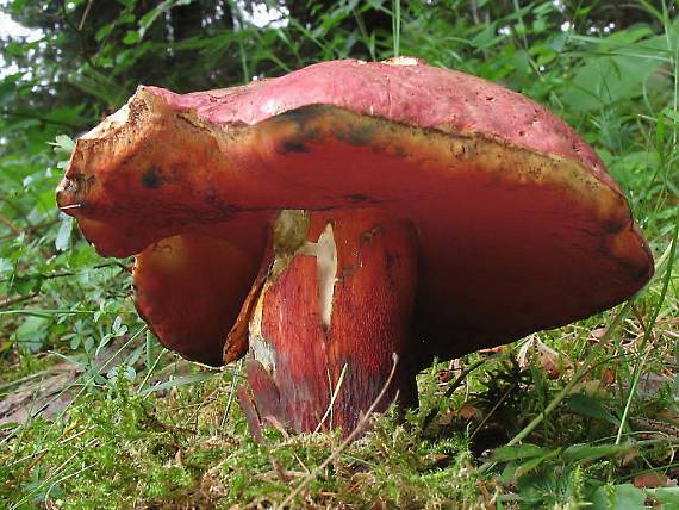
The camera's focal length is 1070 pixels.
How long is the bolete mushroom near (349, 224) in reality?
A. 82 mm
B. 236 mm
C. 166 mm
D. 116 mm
C

